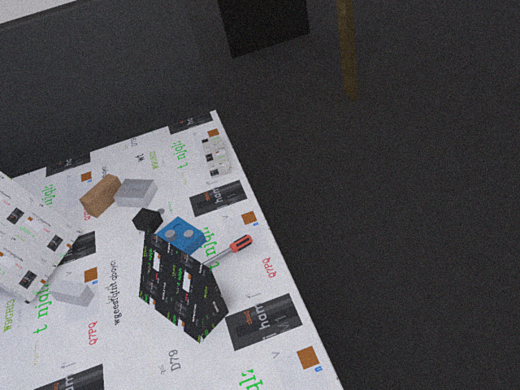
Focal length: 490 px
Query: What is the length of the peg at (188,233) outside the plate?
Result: 7 millimeters
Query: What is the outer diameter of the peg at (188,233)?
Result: 17 millimeters
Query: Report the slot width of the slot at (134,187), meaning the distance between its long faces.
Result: 21 millimeters
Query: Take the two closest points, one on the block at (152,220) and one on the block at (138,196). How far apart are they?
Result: 28 millimeters
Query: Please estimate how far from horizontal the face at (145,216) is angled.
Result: 0 degrees
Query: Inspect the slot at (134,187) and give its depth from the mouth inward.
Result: 14 millimeters
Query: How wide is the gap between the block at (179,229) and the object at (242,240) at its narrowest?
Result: 37 millimeters
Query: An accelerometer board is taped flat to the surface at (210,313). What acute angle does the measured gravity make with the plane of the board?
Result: 0 degrees
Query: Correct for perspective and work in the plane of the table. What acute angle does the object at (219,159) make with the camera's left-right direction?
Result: 77 degrees
